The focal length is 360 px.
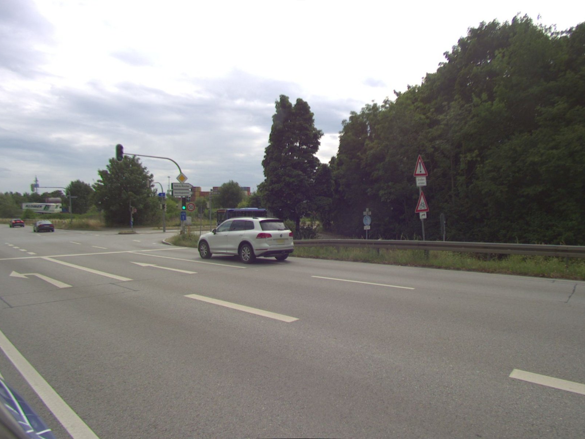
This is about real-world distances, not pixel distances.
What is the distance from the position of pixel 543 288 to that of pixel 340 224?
28.5 metres

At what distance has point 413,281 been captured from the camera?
912cm

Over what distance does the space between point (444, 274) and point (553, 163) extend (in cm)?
1141

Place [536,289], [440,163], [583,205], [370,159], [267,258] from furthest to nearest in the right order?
[440,163], [370,159], [583,205], [267,258], [536,289]

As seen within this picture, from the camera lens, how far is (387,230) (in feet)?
94.9

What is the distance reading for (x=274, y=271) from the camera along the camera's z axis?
1155cm

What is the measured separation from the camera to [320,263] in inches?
539

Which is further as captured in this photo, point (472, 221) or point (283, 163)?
point (283, 163)

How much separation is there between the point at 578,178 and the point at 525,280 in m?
12.8

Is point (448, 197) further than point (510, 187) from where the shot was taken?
Yes

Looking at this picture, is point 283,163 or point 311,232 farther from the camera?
point 283,163

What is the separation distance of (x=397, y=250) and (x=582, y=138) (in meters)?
11.6

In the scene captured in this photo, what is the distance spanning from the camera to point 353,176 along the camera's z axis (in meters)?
30.6

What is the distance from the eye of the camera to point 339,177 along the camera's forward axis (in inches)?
1146

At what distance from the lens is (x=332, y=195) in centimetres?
2986

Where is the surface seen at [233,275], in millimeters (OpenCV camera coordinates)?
(-1650, 1543, 10393)

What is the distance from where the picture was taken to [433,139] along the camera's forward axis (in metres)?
28.6

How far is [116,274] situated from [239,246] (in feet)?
13.8

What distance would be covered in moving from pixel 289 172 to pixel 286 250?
1555 centimetres

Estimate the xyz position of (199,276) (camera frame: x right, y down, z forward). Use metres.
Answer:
(-2.66, 1.58, 10.50)

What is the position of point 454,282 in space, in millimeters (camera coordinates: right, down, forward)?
(3952, 1485, 8790)

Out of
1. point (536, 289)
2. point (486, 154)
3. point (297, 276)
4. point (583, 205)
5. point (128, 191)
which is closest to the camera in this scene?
point (536, 289)

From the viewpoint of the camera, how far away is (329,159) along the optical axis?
44469mm
